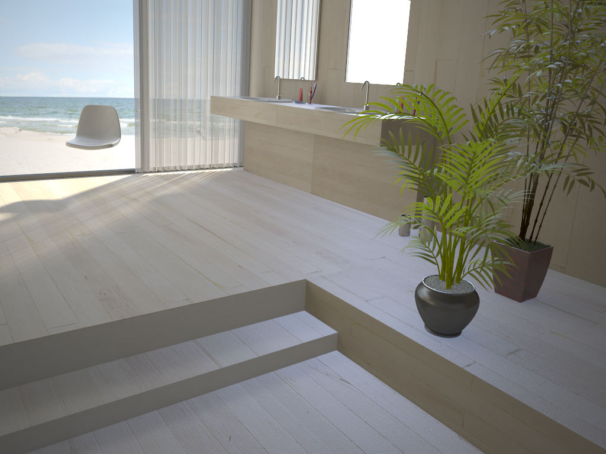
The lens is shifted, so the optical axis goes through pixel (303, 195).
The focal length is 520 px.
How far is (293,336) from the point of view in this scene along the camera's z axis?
243 cm

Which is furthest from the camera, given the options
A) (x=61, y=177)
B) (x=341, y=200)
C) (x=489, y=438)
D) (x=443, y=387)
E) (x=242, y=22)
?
(x=242, y=22)

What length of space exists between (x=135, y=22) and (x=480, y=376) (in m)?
4.18

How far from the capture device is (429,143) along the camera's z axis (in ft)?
11.8

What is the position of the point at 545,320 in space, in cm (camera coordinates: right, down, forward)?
(108, 56, 234)

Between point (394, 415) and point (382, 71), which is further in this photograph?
point (382, 71)

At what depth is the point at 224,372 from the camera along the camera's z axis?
2.14 metres

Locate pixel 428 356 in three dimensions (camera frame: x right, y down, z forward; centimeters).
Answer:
(49, 63, 204)

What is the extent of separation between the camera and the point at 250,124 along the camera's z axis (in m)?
5.38

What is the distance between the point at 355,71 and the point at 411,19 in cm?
67

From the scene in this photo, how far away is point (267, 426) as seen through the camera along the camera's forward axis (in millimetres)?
1935

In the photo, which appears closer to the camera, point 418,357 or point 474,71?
point 418,357

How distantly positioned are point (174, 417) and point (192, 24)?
3.95m

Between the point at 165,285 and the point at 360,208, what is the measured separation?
1.99 m

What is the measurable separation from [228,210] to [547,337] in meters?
2.40

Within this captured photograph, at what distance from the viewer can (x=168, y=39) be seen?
4878mm

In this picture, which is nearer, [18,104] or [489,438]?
[489,438]

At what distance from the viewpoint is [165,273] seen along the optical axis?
263 centimetres

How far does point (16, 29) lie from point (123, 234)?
12.3 metres

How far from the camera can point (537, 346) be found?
82.6 inches

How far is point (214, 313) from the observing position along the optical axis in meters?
2.38

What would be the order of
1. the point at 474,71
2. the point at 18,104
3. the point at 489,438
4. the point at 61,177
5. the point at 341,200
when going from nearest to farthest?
the point at 489,438 < the point at 474,71 < the point at 341,200 < the point at 61,177 < the point at 18,104

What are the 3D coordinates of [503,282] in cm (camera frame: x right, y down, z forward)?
(98, 43, 257)
